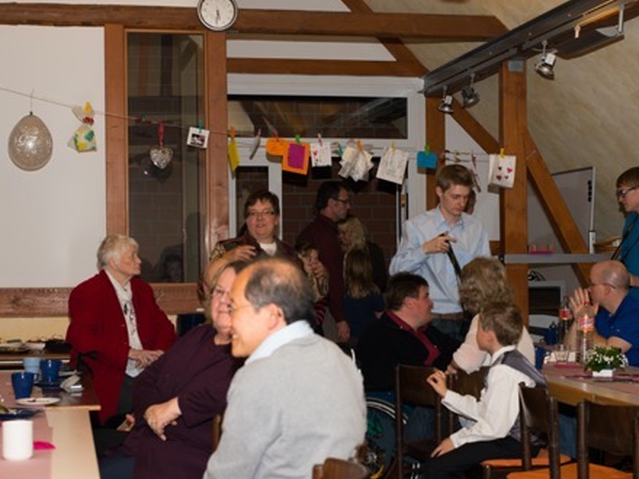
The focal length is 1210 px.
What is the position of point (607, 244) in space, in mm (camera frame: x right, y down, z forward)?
(2153, 38, 9040)

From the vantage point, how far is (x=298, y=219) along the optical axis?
11.6m

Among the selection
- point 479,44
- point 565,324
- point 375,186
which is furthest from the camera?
point 375,186

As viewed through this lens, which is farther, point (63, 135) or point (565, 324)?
point (63, 135)

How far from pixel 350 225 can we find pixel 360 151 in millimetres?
782

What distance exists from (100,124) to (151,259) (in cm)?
96

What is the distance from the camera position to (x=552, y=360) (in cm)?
594

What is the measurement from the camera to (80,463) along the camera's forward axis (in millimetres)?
3195

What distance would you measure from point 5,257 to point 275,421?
5564 mm

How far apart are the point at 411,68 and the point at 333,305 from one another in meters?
3.18

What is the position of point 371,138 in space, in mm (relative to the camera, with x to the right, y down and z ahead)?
(445, -871, 10455)

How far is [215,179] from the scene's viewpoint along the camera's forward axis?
8107mm

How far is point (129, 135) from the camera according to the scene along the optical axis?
810cm

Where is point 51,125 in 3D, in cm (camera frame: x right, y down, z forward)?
(-178, -76, 805)

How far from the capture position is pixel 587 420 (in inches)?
156

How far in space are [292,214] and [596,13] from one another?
17.0ft

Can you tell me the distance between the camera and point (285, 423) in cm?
280

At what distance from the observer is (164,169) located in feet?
26.6

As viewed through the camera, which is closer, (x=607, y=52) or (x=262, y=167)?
(x=607, y=52)

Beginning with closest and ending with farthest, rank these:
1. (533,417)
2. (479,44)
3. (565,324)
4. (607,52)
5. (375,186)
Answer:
(533,417) → (565,324) → (607,52) → (479,44) → (375,186)

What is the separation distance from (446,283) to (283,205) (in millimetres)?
4865

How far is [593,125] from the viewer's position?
28.7 feet

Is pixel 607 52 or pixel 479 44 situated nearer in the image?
pixel 607 52
